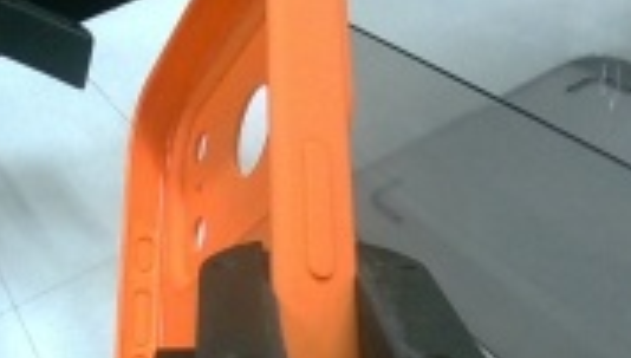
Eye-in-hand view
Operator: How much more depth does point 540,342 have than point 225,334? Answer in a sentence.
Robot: Behind point 225,334, at a greater camera distance, sits point 540,342, by 0.148 meters.
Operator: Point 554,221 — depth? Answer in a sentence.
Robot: From where the picture was taken, point 554,221 is about 0.195 meters away.
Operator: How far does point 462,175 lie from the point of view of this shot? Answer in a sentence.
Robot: The depth of point 462,175 is 0.222 meters.
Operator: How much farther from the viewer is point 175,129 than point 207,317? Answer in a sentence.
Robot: From the camera, point 175,129 is more distant than point 207,317 by 0.135 meters.
